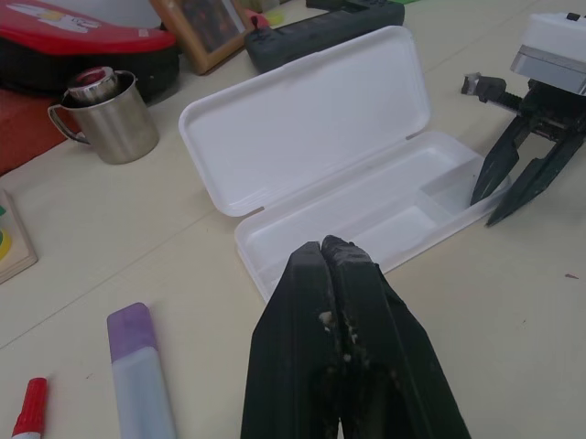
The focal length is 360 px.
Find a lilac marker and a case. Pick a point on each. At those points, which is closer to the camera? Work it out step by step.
Lilac marker: at (145, 416), depth ≈ 20.2 cm
Case: at (312, 142), depth ≈ 30.3 cm
Comparison: 20.2 < 30.3
Closer to the camera: lilac marker
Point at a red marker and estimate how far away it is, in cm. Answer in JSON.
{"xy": [37, 393], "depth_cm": 22.4}
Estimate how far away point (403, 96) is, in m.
0.321
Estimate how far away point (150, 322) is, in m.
0.250
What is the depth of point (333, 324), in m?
0.063
